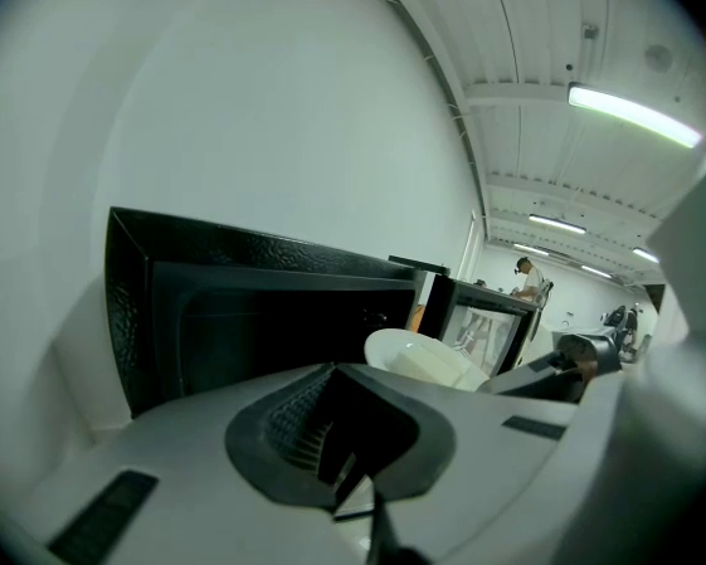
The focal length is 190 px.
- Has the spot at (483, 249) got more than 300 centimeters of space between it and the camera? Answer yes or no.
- yes
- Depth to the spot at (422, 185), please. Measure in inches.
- 48.9 inches
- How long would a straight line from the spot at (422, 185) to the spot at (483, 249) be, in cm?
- 448.6 centimeters
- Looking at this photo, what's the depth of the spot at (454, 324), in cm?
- 33.4 centimeters
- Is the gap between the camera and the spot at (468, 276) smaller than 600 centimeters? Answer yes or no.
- yes
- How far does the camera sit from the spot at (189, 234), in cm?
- 6.4 centimeters
